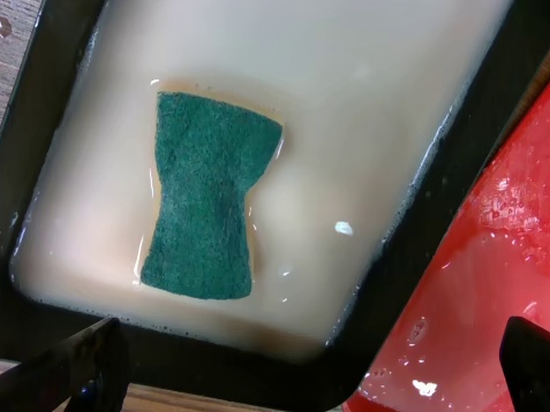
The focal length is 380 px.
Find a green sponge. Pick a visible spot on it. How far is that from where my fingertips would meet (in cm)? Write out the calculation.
Where the fingertips would meet: at (310, 338), depth ≈ 9.5 cm
Green sponge: at (216, 137), depth ≈ 17.9 cm
Ahead = object depth − fingertip depth = 17.9 − 9.5 = 8.4 cm
Right of the fingertips ≈ -4.6 cm
Down from the fingertips ≈ -6.6 cm
Total distance = √(ahead² + right² + down²) = √(8.4² + (-4.6)² + (-6.6)²) = 11.6 cm
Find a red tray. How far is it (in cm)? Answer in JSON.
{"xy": [543, 251], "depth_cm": 26.0}
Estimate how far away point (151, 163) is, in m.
0.176
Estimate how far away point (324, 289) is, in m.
0.220
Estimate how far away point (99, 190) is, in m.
0.174
